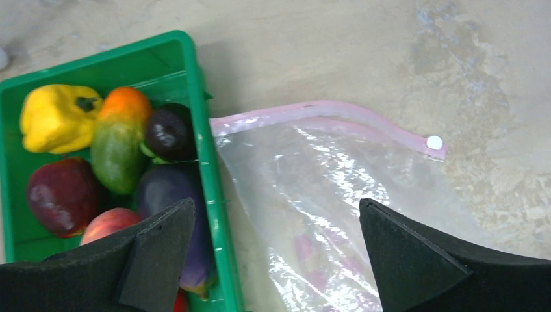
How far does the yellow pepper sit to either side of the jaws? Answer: 9.2in to the left
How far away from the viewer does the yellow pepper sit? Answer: 11.8in
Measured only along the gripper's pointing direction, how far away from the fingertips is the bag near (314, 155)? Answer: 5.6in
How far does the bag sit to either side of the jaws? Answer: 1.6in to the right
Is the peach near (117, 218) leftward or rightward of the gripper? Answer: left
